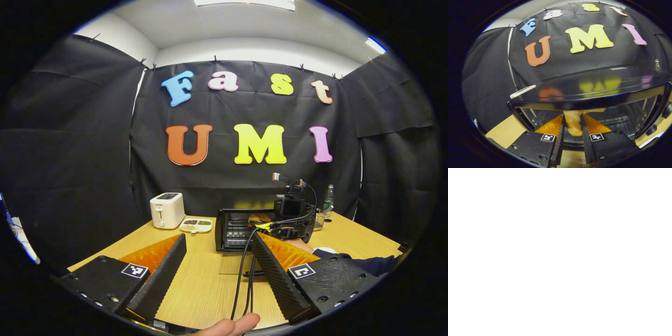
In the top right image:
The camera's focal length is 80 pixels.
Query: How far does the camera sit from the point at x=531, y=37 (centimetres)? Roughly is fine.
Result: Approximately 68 centimetres.
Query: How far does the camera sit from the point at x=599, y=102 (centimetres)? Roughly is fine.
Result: Approximately 7 centimetres.
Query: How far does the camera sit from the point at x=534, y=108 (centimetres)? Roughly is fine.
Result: Approximately 11 centimetres.
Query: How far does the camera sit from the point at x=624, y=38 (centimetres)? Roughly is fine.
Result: Approximately 33 centimetres.
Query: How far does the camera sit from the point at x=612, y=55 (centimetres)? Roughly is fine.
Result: Approximately 43 centimetres.
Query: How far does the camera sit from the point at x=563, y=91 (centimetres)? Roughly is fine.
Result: Approximately 12 centimetres.
